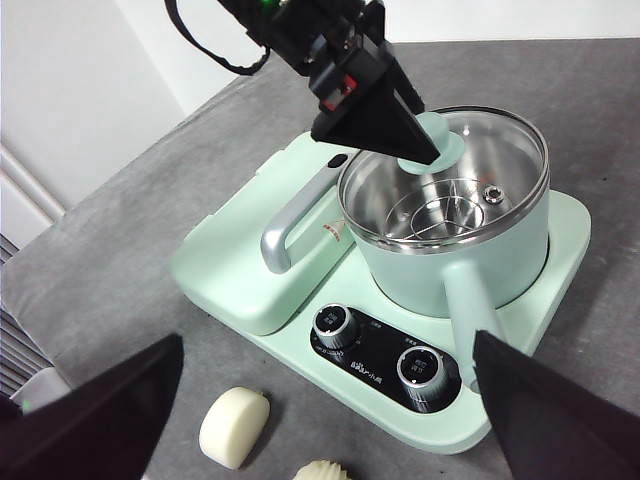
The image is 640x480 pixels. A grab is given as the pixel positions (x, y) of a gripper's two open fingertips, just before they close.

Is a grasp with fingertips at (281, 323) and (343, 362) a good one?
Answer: No

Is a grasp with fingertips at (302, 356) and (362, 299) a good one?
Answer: No

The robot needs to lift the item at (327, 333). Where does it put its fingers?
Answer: [[312, 308], [366, 353]]

